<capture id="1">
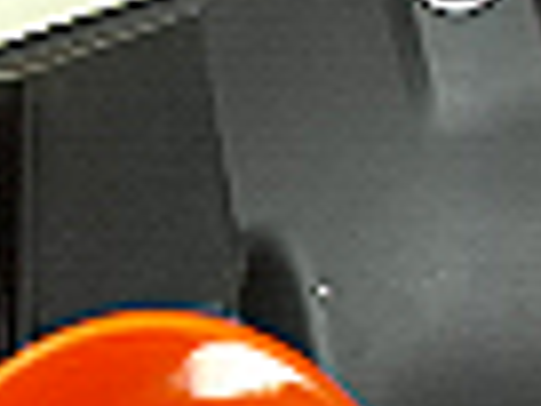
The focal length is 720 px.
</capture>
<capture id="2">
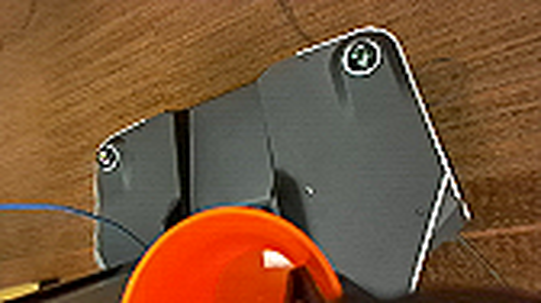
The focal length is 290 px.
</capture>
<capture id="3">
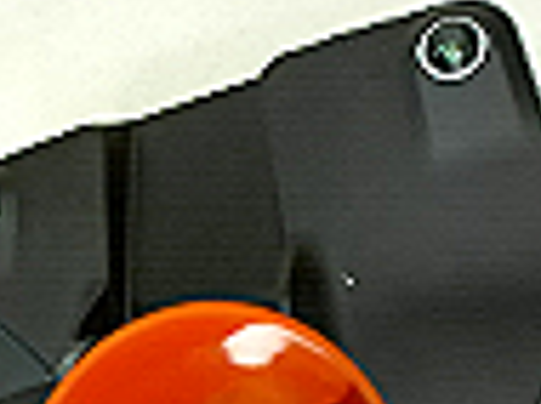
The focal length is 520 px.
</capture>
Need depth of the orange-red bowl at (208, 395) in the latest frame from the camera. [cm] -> 16.8 cm
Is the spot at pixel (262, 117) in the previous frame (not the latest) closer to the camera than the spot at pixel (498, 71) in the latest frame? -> no
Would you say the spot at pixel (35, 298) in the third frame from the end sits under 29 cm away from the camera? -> no
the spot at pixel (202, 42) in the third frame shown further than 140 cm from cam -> no
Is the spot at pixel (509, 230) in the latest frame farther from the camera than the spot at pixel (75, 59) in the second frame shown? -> no
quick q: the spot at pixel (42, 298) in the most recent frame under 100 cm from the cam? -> yes
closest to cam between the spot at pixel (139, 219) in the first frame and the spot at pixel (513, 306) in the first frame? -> the spot at pixel (513, 306) in the first frame
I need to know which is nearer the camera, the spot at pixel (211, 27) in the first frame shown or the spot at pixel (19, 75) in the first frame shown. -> the spot at pixel (211, 27) in the first frame shown
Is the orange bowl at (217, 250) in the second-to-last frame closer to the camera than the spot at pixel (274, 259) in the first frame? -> yes
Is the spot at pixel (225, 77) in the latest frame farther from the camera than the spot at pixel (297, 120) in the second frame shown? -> yes
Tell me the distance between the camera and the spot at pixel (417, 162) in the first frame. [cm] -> 43.2 cm
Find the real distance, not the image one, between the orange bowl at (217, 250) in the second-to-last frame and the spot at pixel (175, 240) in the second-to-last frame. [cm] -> 2.6 cm
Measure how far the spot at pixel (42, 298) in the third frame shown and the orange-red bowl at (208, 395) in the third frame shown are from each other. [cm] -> 44.2 cm
